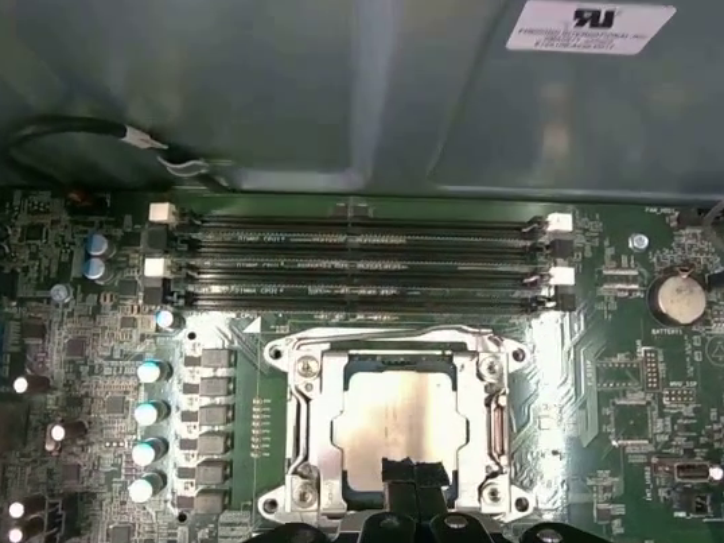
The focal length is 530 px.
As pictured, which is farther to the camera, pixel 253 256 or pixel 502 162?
pixel 253 256

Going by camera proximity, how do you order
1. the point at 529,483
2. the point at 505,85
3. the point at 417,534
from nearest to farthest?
the point at 417,534, the point at 505,85, the point at 529,483

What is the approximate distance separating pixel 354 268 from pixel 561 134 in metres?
0.092

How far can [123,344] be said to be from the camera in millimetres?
207

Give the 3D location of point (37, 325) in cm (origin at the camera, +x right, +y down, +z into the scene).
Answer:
(-12.5, 2.1, 20.7)

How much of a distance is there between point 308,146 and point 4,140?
3.53 inches

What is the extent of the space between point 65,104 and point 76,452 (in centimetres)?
12.5

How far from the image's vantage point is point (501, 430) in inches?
7.85

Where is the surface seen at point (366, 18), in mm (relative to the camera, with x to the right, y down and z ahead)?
(1, -53, 112)

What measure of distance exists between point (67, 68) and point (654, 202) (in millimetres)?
217

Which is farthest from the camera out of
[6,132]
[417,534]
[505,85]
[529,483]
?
[529,483]

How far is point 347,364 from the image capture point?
0.202 m

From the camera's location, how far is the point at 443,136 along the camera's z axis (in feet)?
0.551

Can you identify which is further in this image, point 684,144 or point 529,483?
point 529,483

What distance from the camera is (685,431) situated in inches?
8.14

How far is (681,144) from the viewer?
0.167 m

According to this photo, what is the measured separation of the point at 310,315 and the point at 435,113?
0.095 m

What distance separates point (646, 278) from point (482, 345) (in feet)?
0.252

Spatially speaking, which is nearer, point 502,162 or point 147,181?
point 502,162

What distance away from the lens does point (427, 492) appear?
0.430 feet

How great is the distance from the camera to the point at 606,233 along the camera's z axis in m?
0.219

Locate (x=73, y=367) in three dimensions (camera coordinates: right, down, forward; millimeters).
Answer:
(-110, 37, 205)

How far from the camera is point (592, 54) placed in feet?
0.394
